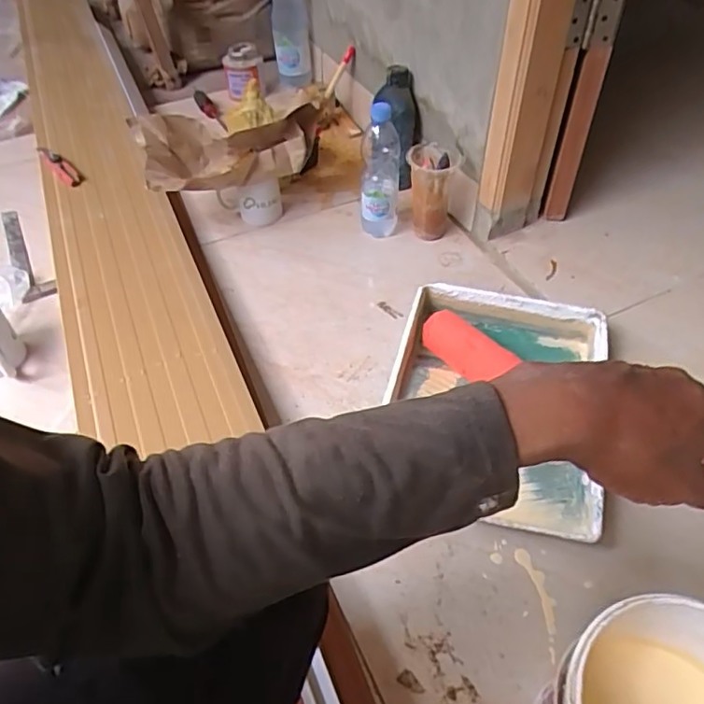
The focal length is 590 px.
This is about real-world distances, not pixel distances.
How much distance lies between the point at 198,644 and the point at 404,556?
40.5 centimetres

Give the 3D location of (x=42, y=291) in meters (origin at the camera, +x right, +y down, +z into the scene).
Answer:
(-0.531, -0.103, 1.005)

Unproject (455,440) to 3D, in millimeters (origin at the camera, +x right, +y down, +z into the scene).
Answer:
(47, 40, 265)

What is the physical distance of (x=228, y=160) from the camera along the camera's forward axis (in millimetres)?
1113

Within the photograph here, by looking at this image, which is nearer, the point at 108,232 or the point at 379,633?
the point at 379,633

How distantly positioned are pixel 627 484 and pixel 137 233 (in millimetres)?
919

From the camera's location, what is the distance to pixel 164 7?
1.50 m

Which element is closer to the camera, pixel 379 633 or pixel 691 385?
pixel 691 385

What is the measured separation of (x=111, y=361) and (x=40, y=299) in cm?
29.3

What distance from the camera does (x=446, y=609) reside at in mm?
633

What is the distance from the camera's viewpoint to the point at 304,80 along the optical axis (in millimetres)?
1466

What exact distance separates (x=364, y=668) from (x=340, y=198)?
83.9 cm

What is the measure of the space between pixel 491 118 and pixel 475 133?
0.156ft

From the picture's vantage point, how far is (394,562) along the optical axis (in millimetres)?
658

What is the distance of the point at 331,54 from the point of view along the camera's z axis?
144.0 cm

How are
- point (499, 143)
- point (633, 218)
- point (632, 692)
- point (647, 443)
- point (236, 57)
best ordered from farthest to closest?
1. point (236, 57)
2. point (633, 218)
3. point (499, 143)
4. point (632, 692)
5. point (647, 443)

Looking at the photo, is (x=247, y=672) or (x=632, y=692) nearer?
(x=247, y=672)

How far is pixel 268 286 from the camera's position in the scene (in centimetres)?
98.1

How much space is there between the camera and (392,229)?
3.487ft

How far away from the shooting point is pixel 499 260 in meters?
1.00

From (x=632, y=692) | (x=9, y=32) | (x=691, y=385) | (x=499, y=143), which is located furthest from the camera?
(x=9, y=32)

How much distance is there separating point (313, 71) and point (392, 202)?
73.2 cm

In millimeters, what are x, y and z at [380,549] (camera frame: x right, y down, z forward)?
(14, 98, 290)
